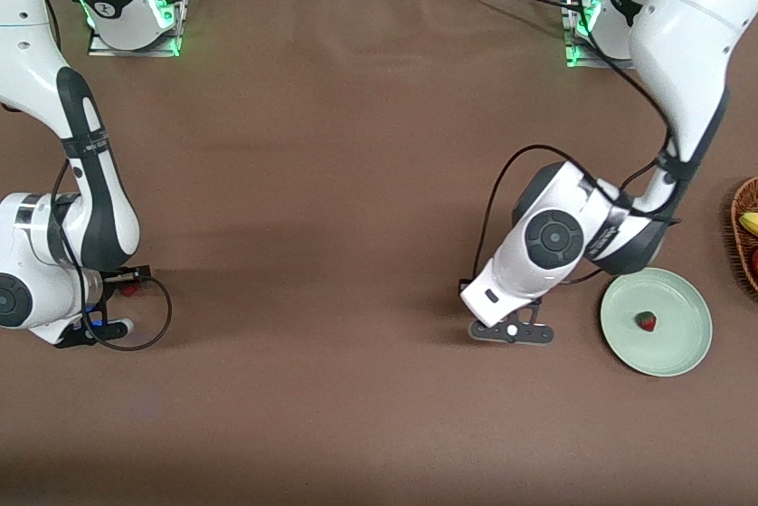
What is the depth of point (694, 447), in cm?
100.4
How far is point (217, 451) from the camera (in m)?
1.000
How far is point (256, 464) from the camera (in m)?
0.995
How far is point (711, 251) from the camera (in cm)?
111.5
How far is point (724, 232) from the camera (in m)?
1.124
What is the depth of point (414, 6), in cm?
126.9
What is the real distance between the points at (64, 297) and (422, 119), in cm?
74.5
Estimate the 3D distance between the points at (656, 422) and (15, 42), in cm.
108.6
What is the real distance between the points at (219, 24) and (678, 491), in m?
1.265
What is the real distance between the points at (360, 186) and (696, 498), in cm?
79.9
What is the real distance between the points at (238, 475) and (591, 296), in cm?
69.9
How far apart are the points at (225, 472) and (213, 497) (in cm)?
4.2
